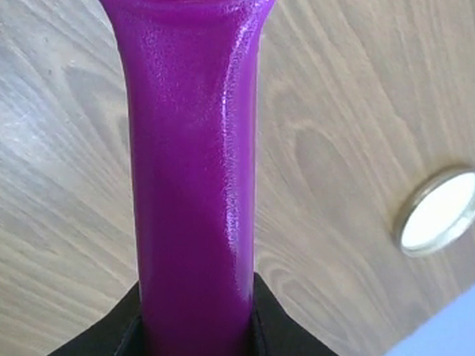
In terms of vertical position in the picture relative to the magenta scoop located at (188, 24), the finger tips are further down.
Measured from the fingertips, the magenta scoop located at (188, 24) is 3.2 inches away.
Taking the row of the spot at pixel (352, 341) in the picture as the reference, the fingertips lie above it.
